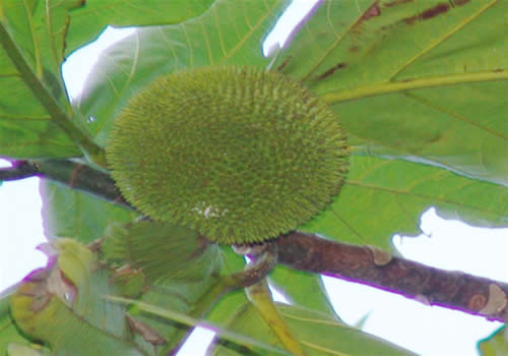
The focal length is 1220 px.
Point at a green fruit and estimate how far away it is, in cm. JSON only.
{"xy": [229, 152], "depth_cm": 81.1}
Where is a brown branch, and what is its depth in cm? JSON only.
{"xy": [68, 177], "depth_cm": 89.4}
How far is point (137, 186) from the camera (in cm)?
82.6
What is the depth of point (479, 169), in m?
0.920
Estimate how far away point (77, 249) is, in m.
0.763
